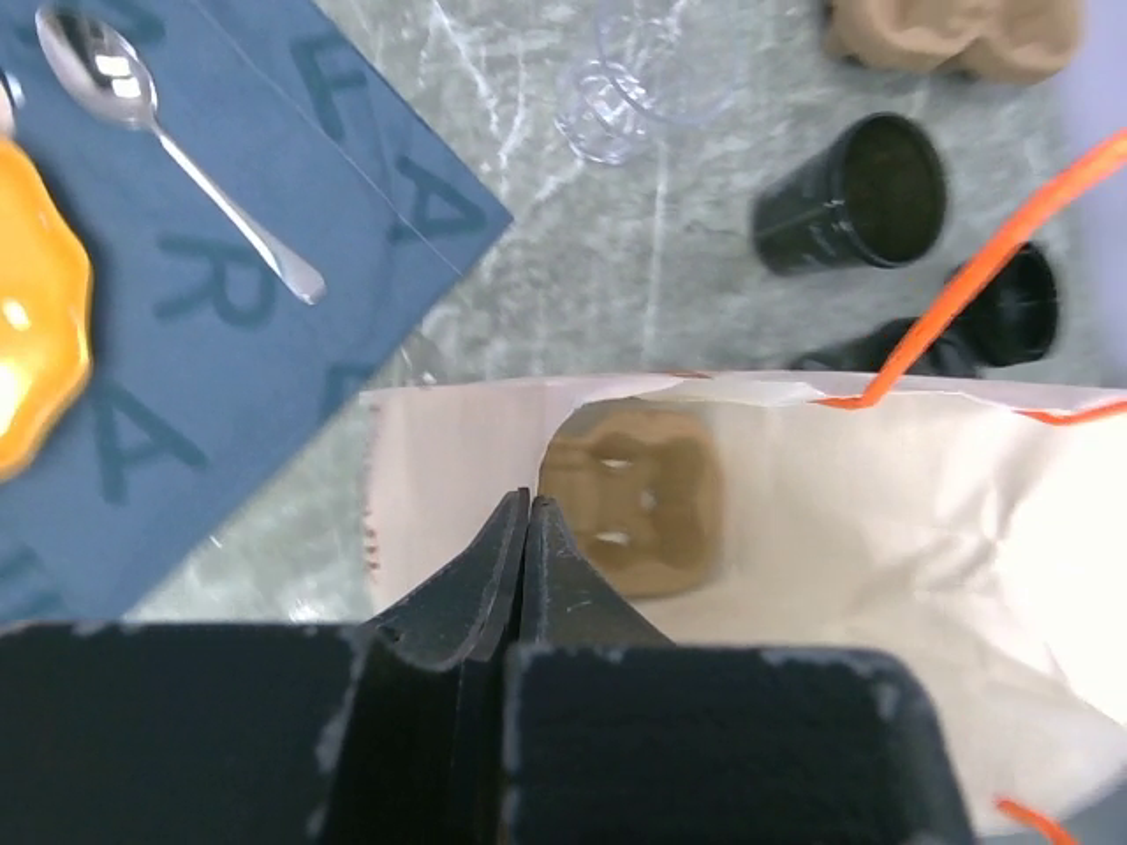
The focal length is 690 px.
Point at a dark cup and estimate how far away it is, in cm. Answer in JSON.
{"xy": [863, 203], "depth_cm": 44.2}
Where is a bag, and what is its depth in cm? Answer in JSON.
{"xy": [937, 529], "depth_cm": 29.8}
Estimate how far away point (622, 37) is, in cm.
44.0
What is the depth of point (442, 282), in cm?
39.8
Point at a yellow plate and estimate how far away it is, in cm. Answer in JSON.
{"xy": [44, 264], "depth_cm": 32.0}
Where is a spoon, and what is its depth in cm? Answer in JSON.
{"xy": [99, 69], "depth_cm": 32.3}
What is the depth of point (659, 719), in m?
0.03
